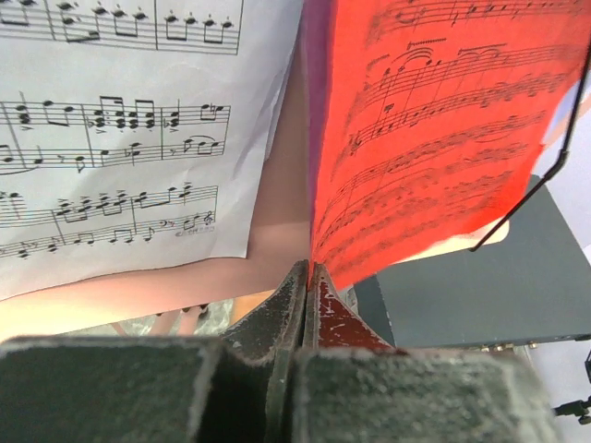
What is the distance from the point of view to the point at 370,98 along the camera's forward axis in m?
0.125

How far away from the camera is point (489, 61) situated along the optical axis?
14.7cm

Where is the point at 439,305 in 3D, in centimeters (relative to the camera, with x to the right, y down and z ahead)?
(15.2, 8.8, 41.0)

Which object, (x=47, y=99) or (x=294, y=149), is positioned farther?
(x=294, y=149)

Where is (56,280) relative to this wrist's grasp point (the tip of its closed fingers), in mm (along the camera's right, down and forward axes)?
(-100, 5, 15)

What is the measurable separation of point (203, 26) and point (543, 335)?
51.1cm

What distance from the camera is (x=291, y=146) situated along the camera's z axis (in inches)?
6.03

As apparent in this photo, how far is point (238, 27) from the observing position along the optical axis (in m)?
0.108

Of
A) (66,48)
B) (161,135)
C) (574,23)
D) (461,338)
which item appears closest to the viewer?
(66,48)

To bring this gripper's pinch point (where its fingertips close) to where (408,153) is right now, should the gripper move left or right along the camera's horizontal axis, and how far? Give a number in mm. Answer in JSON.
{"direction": "right", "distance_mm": 41}

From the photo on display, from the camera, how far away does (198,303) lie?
191 millimetres

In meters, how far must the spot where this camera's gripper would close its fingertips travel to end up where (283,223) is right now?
0.048

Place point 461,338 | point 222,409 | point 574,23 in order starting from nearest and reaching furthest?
point 222,409, point 574,23, point 461,338

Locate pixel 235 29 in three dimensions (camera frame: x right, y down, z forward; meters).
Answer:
(-0.016, -0.051, 0.108)

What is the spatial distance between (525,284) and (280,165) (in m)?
0.465

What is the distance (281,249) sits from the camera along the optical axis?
20.1cm

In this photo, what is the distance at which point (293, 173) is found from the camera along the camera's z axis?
166 millimetres

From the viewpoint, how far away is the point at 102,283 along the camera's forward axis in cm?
17.5

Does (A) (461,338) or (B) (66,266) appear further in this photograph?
(A) (461,338)

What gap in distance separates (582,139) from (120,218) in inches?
29.15

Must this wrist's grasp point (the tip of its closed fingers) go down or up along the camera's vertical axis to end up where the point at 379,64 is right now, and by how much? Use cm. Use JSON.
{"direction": "up", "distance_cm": 6.5}

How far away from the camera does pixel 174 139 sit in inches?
5.12

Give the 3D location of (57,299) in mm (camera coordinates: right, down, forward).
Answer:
(-95, 32, 168)

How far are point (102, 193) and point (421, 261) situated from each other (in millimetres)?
367

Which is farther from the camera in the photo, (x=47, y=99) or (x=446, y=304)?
(x=446, y=304)

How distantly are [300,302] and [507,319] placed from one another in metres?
0.431

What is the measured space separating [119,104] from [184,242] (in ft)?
0.237
